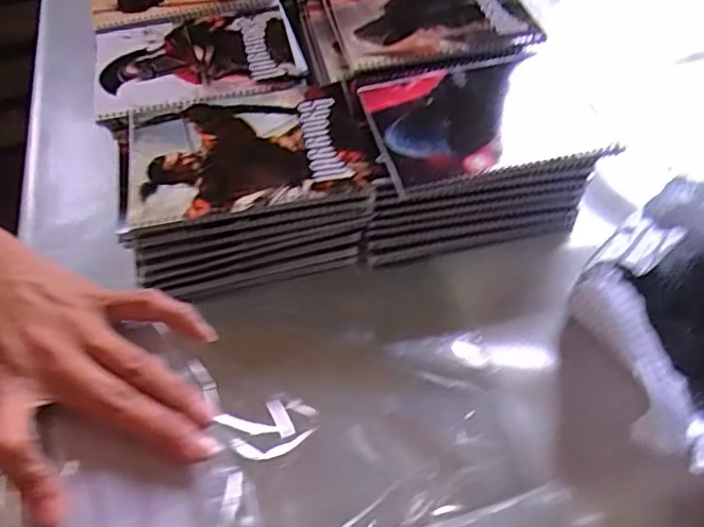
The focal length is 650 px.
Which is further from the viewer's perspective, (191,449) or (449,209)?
(449,209)

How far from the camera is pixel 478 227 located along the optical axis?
588mm

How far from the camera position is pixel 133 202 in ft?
1.733

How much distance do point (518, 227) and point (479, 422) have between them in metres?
0.195

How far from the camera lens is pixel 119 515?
0.881 ft

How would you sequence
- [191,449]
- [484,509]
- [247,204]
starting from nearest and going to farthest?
[191,449]
[484,509]
[247,204]

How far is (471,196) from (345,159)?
0.115 m

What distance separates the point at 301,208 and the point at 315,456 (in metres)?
0.194

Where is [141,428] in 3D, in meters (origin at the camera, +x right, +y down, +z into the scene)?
(-0.092, 0.072, 0.283)

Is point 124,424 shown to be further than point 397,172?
No

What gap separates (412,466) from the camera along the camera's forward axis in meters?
0.470

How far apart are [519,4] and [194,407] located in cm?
58.6

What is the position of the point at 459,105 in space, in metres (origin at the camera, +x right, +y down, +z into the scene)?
(0.100, -0.146, 0.599)

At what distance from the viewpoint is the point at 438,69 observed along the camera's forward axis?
63.0 cm

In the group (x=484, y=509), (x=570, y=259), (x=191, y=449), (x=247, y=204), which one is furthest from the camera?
(x=570, y=259)

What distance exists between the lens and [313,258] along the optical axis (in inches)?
22.75

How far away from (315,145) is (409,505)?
0.303m

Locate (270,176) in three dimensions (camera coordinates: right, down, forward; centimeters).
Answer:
(-6.8, -7.2, 53.9)

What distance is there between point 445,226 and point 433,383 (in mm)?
147

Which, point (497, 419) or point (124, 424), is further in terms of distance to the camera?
point (497, 419)

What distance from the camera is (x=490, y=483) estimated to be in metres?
0.461

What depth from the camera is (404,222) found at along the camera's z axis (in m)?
0.574

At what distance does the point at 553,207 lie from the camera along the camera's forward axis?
23.11 inches
